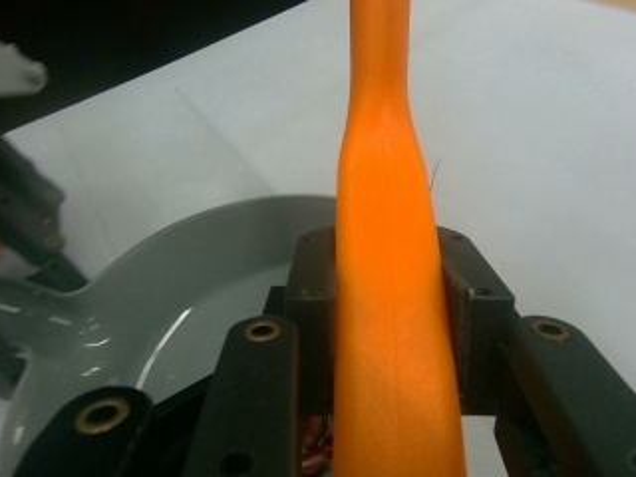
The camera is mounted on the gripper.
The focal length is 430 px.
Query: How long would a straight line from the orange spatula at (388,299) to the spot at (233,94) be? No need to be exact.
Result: 29 cm.
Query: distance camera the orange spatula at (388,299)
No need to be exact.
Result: 8 cm.
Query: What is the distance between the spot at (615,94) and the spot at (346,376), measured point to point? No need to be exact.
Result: 27 cm.
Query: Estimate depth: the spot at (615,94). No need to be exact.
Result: 25 cm.
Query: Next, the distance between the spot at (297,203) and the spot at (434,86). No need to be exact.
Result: 16 cm.
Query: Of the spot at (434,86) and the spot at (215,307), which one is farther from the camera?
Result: The spot at (434,86).
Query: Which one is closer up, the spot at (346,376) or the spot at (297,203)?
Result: The spot at (346,376).
